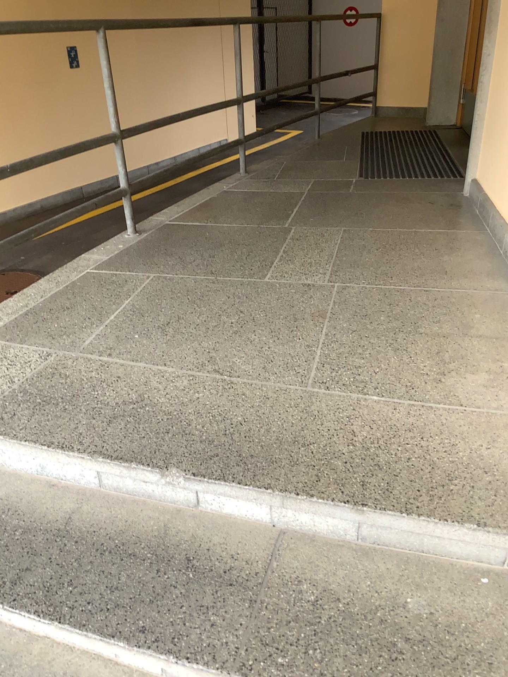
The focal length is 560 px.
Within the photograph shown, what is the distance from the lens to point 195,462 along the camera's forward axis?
131 centimetres

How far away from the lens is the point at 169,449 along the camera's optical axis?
53.2 inches

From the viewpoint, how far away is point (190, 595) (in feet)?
3.82

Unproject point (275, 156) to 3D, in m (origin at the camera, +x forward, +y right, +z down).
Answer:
(4.25, 0.17, -1.33)

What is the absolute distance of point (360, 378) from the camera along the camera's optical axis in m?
1.59

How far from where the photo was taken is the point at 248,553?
49.1 inches

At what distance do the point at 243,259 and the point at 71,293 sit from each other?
73 cm

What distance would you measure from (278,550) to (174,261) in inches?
58.7

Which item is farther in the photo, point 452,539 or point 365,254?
point 365,254

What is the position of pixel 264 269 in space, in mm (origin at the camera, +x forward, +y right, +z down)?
(2328, 49, -255)

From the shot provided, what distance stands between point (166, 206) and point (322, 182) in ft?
3.38

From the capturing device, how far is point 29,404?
156cm

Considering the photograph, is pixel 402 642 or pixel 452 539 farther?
pixel 452 539

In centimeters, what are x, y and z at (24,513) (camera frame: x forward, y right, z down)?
(139, -57, 45)

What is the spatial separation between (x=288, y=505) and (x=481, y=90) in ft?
8.36

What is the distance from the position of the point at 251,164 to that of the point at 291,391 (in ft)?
9.09

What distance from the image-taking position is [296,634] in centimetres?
108

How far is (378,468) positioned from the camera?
1.26m

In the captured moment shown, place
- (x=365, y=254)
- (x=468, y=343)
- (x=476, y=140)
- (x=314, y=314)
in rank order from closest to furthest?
(x=468, y=343), (x=314, y=314), (x=365, y=254), (x=476, y=140)

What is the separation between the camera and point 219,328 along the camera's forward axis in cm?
189

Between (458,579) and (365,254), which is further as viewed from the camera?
(365,254)

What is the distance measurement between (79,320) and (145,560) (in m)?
1.00

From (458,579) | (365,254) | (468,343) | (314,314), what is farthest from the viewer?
(365,254)
